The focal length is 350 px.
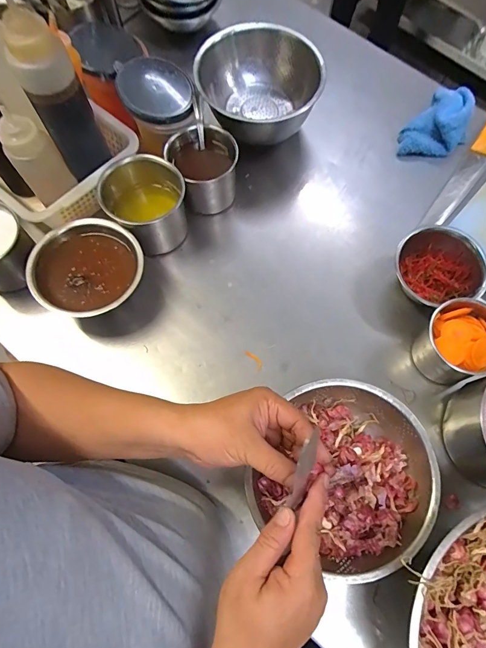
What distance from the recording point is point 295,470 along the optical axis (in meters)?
0.29

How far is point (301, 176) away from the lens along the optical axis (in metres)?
0.76

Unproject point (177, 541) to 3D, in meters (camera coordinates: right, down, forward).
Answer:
(-0.065, 0.223, 0.335)

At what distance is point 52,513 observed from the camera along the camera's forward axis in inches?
9.44

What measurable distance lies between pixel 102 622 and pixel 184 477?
25.8cm

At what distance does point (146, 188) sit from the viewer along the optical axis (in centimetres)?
70.4

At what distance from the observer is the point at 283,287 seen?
2.167ft

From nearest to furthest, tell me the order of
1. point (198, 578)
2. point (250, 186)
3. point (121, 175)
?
point (198, 578) → point (121, 175) → point (250, 186)

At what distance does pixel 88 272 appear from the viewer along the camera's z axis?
610 mm

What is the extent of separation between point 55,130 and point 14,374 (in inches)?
17.52

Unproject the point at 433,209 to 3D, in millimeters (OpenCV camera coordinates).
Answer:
(383, -217, 710)

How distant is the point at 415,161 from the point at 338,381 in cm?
55.5

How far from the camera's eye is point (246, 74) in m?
0.79

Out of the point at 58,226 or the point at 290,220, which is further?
the point at 290,220

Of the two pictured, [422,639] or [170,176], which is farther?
[170,176]

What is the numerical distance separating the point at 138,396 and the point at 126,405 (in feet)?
0.05

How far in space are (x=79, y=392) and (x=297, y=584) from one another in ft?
0.89

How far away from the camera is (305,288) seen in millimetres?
663

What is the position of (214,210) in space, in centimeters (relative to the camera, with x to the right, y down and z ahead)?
(-4.7, -20.4, 71.2)

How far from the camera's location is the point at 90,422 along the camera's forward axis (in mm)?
340

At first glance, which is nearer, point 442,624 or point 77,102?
point 442,624

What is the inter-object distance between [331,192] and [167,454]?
0.61 meters

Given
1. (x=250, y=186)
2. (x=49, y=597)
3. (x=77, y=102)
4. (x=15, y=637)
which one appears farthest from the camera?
(x=250, y=186)
